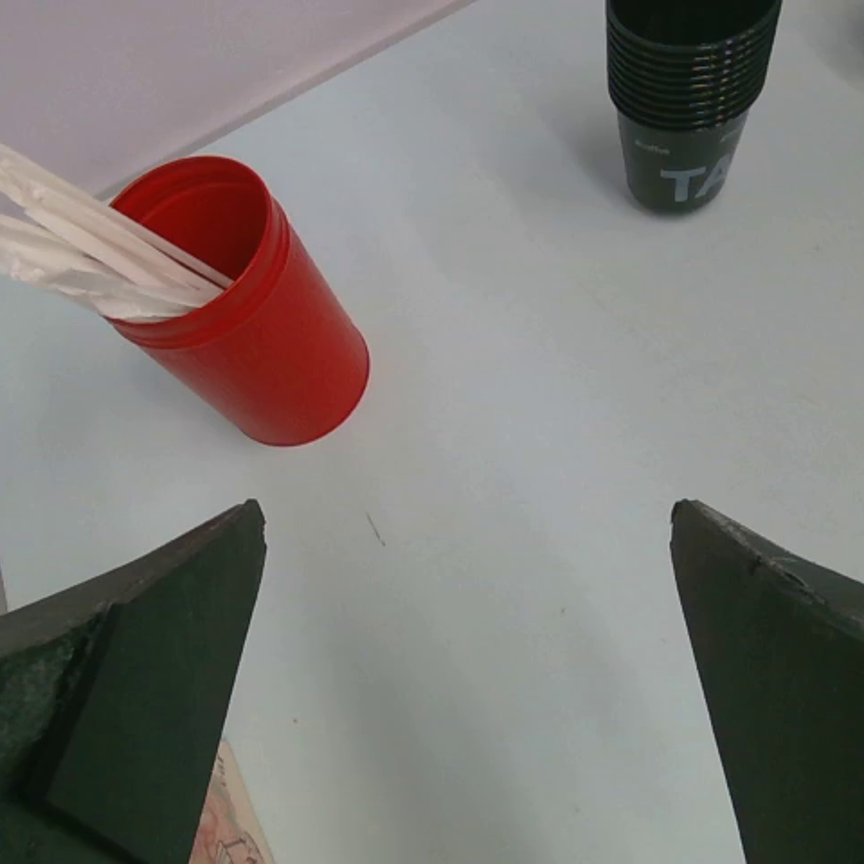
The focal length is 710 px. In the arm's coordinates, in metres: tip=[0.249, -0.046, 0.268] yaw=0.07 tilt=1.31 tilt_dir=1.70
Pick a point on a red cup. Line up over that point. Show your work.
Red cup: at (272, 351)
Spot straight below the gripper: (566, 663)
Gap right in the image ≈ -0.140 m
Gap up in the image ≈ 0.152 m
Image right, in the arm's axes = (cos(yaw), sin(yaw)) = (cos(0.07), sin(0.07)) = (0.998, 0.070)
Image up, in the arm's axes = (-sin(yaw), cos(yaw)) = (-0.070, 0.998)
Move = gap right * image right + gap up * image up = -0.140 * (0.998, 0.070) + 0.152 * (-0.070, 0.998) = (-0.150, 0.142) m
Goal = tip + move = (0.249, -0.046) + (-0.150, 0.142) = (0.099, 0.096) m
Distance to move = sqrt((-0.150)^2 + 0.142^2) = 0.207 m
Already lined up (within 0.02 m)? 0.207 >= 0.02, so no
